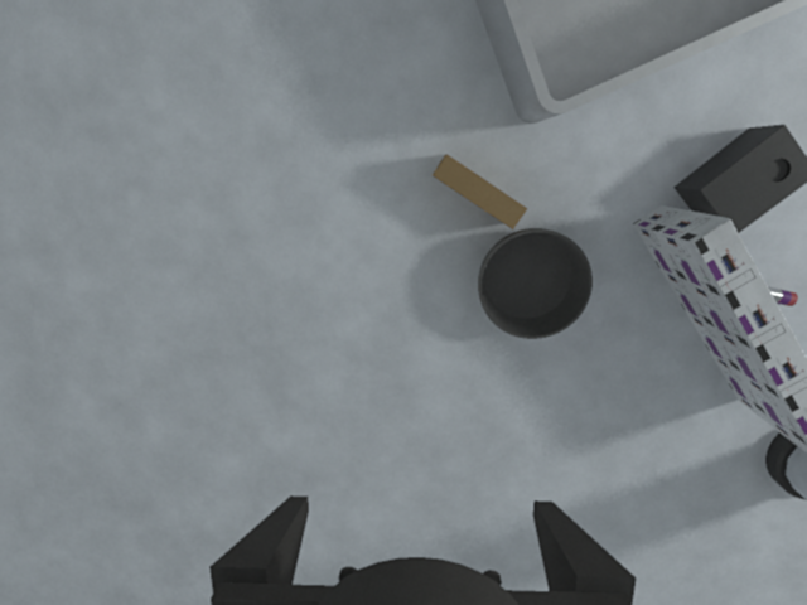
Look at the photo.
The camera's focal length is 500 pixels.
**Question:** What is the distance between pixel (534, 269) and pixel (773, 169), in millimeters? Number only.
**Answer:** 214

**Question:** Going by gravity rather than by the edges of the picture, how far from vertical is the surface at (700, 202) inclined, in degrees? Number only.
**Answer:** 1

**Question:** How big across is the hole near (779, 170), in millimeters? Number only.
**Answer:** 19

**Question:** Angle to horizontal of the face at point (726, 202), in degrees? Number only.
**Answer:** 0

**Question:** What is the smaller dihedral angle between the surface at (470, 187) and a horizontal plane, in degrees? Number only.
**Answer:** 0

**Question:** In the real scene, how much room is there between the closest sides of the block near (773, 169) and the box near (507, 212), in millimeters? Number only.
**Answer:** 145

